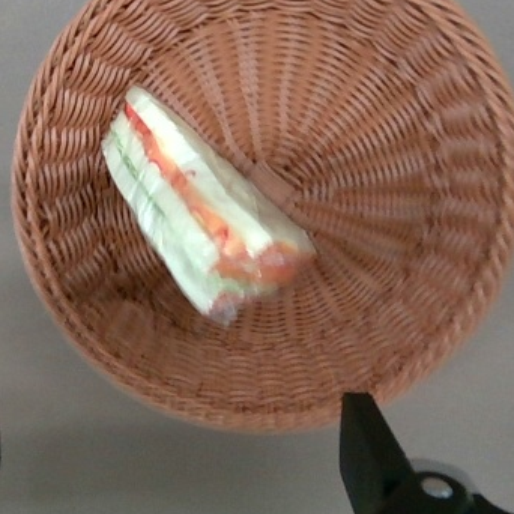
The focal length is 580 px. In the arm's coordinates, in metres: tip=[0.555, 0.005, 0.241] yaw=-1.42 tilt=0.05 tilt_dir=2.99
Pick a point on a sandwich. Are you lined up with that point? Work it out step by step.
Sandwich: at (200, 208)
Where the gripper would land: (193, 275)
Offset right in the image ≈ 0.003 m
Offset up in the image ≈ 0.027 m
Image right, in the arm's axes = (cos(yaw), sin(yaw)) = (cos(-1.42), sin(-1.42)) = (0.150, -0.989)
Image up, in the arm's axes = (-sin(yaw), cos(yaw)) = (0.989, 0.150)
Move = offset right · image right + offset up · image up = 0.003 · (0.150, -0.989) + 0.027 · (0.989, 0.150) = (0.027, 0.001) m
New position = tip + move = (0.555, 0.005) + (0.027, 0.001) = (0.582, 0.006) m
Distance to move = √(0.027² + 0.001²) = 0.027 m
Lined up (within 0.02 m)? 0.027 ≥ 0.02, so no
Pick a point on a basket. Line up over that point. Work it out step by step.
Basket: at (408, 41)
Where the gripper would land: (193, 275)
Offset right in the image ≈ 0.121 m
Offset up in the image ≈ 0.109 m
Image right, in the arm's axes = (cos(yaw), sin(yaw)) = (cos(-1.42), sin(-1.42)) = (0.150, -0.989)
Image up, in the arm's axes = (-sin(yaw), cos(yaw)) = (0.989, 0.150)
Move = offset right · image right + offset up · image up = 0.121 · (0.150, -0.989) + 0.109 · (0.989, 0.150) = (0.126, -0.103) m
New position = tip + move = (0.555, 0.005) + (0.126, -0.103) = (0.681, -0.098) m
Distance to move = √(0.126² + (-0.103)²) = 0.163 m
Lined up to begin with (within 0.02 m)? 0.163 ≥ 0.02, so no
